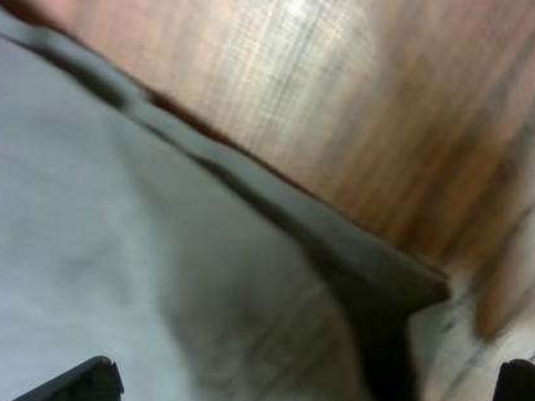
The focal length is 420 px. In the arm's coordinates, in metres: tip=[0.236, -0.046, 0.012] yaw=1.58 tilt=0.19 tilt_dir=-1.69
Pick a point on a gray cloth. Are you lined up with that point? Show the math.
Gray cloth: at (108, 238)
Going straight down, the gripper lands at: (321, 327)
Error right in the picture ≈ -0.062 m
Error up in the picture ≈ 0.021 m
Picture right, in the arm's axes = (cos(yaw), sin(yaw)) = (cos(1.58), sin(1.58)) = (-0.009, 1.000)
Picture up, in the arm's axes = (-sin(yaw), cos(yaw)) = (-1.000, -0.009)
Move = error right · picture right + error up · picture up = -0.062 · (-0.009, 1.000) + 0.021 · (-1.000, -0.009) = (-0.020, -0.062) m
Goal = tip + move = (0.236, -0.046) + (-0.020, -0.062) = (0.216, -0.108) m
Length of the move = √((-0.020)² + (-0.062)²) = 0.065 m
Lined up (within 0.02 m)? 0.065 ≥ 0.02, so no
